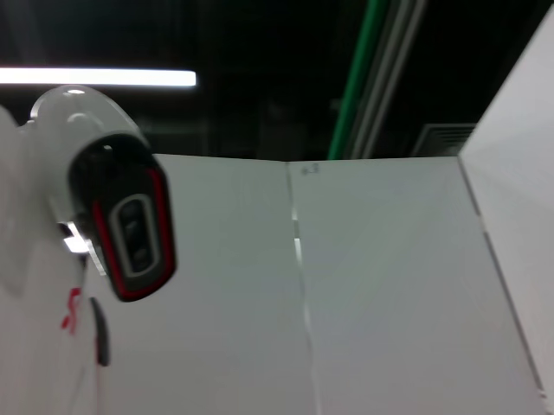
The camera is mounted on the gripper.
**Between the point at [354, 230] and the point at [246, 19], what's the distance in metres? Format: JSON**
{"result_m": 1.750}

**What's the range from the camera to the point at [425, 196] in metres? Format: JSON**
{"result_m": 1.099}

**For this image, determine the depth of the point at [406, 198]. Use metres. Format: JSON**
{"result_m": 1.090}

